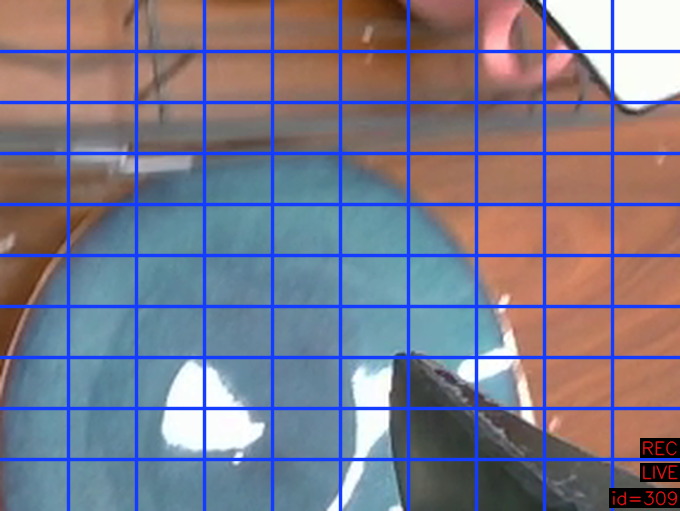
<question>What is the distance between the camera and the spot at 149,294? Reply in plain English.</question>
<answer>The spot at 149,294 sits about 31.7 cm away.</answer>
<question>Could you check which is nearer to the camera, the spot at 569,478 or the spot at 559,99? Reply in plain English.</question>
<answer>The spot at 569,478 sits closer.</answer>
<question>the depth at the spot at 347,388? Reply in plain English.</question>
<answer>Roughly 37.5 cm from the viewpoint.</answer>
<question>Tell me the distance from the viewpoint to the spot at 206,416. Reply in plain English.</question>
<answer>Around 34.1 cm.</answer>
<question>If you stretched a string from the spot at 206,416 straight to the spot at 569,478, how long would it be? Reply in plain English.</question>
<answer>My estimate is 25.6 cm.</answer>
